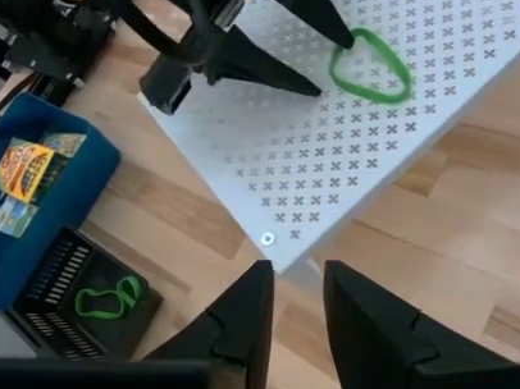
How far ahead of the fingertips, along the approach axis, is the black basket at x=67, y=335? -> That'd be 28.3 centimeters.
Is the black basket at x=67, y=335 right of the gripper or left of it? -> From what I can see, left.
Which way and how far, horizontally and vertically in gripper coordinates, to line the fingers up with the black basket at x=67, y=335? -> Shift 22.2 centimeters left and 23.9 centimeters down.
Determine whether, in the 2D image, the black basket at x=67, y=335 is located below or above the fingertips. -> The black basket at x=67, y=335 appears below the fingertips in the 2D image.
